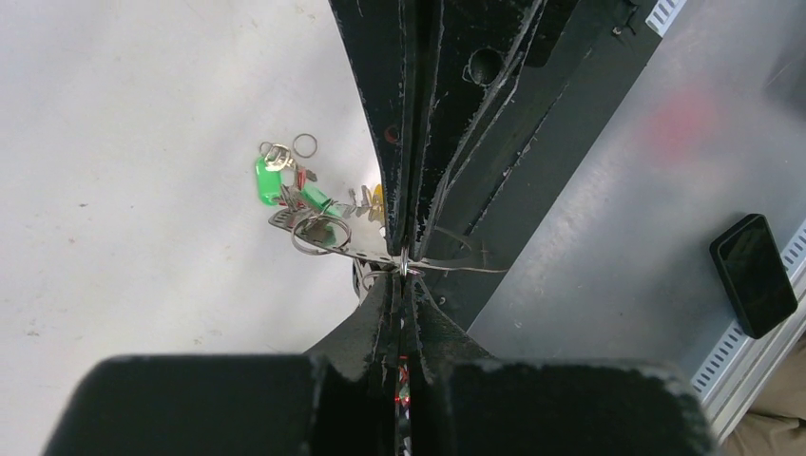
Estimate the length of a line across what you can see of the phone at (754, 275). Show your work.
Actual size ≈ 8.5 cm
Edge pixels: (725, 288), (783, 264)
Size in the image = √((783 - 725)² + (288 - 264)²) = 63 px
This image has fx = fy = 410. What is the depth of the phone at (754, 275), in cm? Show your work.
Distance from the camera = focal length × actual size / size in the image = 410 × 8.5 / 63 = 55.3 cm
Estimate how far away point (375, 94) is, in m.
0.105
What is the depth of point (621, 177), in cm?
47.7
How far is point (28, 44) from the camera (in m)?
0.340
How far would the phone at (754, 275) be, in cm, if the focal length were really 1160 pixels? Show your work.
Distance from the camera = focal length × actual size / size in the image = 1160 × 8.5 / 63 = 156.5 cm
